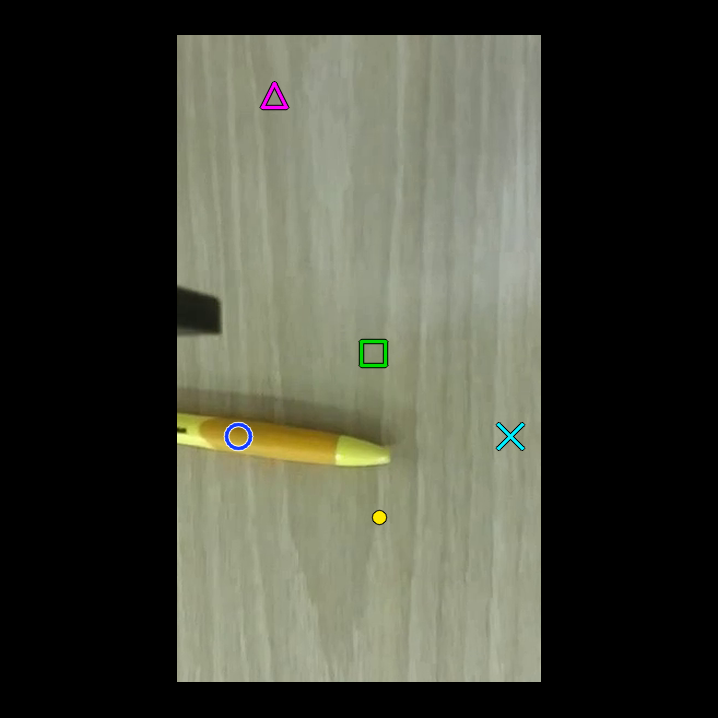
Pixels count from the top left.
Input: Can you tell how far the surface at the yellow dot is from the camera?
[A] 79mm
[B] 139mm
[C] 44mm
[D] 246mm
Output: [D]
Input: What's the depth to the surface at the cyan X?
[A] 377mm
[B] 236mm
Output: [B]
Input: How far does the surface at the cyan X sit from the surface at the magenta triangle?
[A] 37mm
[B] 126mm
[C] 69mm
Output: [B]
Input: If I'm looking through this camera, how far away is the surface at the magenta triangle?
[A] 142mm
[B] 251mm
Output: [B]
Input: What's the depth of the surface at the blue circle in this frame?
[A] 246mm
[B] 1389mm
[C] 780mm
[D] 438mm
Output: [A]
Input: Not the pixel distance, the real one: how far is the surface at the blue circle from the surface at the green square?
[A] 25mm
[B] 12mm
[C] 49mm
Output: [C]
